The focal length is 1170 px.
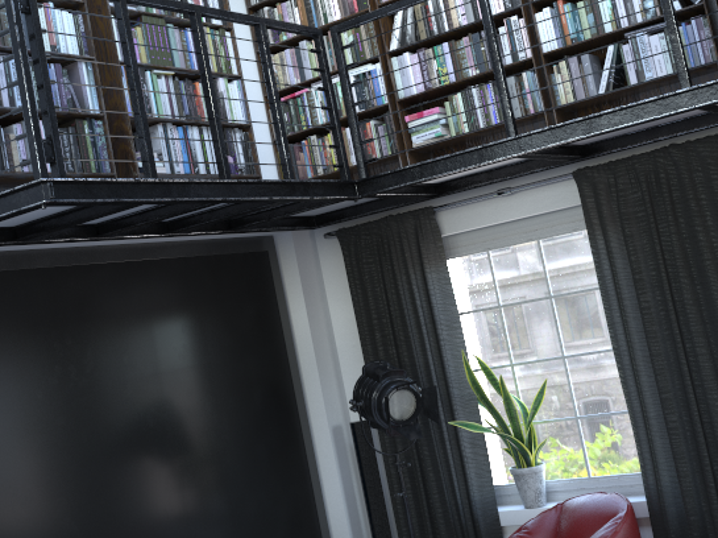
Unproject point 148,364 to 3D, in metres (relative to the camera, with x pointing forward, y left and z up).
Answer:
(6.07, 1.11, -0.50)

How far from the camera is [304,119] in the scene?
7.08 metres

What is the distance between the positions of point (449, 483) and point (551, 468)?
1.89ft

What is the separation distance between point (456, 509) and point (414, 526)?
31 cm

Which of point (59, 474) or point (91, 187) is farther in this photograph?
point (59, 474)

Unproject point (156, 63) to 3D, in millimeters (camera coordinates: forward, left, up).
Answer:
(5960, 1052, 1065)

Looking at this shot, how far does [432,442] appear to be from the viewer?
275 inches

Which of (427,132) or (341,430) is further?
(341,430)

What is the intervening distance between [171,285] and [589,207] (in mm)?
2284

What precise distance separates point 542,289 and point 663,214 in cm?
90

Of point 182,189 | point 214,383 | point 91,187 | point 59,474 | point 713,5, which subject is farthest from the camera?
point 214,383

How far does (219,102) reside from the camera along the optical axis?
21.0 ft

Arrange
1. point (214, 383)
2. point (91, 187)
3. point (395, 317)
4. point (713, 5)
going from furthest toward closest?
point (395, 317), point (214, 383), point (713, 5), point (91, 187)

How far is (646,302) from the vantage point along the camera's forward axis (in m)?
6.22

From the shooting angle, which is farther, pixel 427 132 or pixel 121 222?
pixel 427 132

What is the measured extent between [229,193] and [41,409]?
137 cm

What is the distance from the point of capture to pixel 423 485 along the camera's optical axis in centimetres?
699

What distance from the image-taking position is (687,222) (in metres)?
6.12

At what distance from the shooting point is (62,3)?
550 centimetres

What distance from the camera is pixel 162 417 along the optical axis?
6095mm

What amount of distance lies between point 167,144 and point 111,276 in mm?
744

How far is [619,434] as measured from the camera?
21.7 ft

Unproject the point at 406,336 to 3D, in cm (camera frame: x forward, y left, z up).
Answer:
(700, -27, -40)
